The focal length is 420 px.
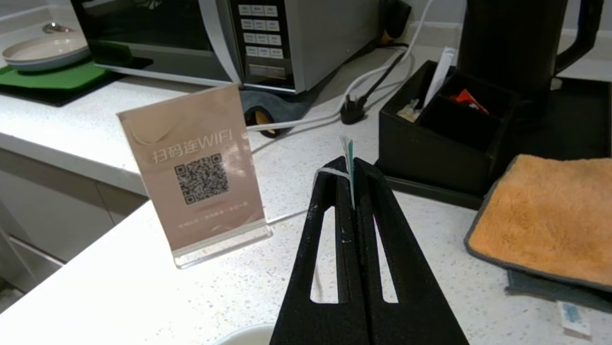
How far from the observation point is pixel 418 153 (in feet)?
1.421

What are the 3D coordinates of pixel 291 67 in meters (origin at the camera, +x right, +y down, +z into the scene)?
(-0.021, -0.152, 0.611)

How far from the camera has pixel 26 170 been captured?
31.58 inches

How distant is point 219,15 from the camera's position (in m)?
0.599

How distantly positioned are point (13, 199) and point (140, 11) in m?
0.539

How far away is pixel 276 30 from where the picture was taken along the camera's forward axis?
0.589 m

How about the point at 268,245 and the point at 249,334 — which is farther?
the point at 268,245

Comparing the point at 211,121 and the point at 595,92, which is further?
the point at 595,92

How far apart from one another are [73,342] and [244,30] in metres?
0.453

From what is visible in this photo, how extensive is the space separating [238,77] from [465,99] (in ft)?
1.104

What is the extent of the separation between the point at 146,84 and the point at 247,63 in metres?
0.273

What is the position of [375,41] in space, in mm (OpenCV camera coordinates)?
(140, -266, 854)

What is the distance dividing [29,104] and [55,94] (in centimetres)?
4.8

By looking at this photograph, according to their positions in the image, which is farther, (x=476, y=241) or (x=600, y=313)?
(x=476, y=241)

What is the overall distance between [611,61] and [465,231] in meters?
0.530

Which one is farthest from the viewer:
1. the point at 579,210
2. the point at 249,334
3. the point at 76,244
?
the point at 76,244

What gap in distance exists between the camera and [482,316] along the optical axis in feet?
1.070

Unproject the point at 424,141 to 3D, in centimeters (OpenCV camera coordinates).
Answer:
(12.0, -3.2, 42.2)

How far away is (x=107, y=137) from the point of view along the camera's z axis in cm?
65.3

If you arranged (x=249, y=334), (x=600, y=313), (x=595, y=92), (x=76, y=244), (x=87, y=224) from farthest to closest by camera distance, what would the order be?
(x=76, y=244)
(x=87, y=224)
(x=595, y=92)
(x=600, y=313)
(x=249, y=334)

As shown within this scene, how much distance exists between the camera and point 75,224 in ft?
2.722

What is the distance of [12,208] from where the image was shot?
96.1cm

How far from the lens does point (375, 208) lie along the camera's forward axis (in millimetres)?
112
